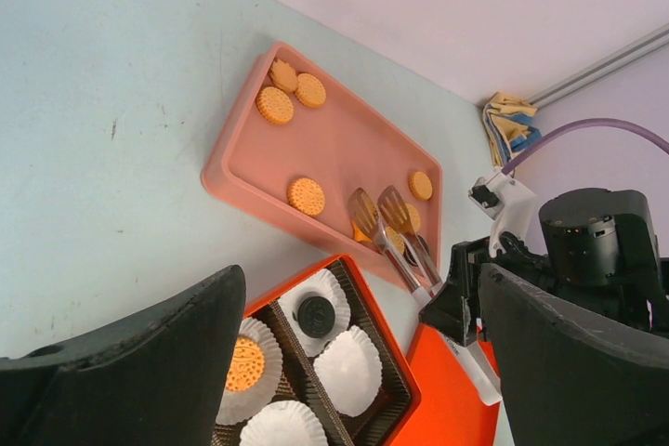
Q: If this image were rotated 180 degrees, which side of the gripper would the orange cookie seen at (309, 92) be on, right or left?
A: Right.
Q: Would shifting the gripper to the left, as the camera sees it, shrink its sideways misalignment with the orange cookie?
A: Yes.
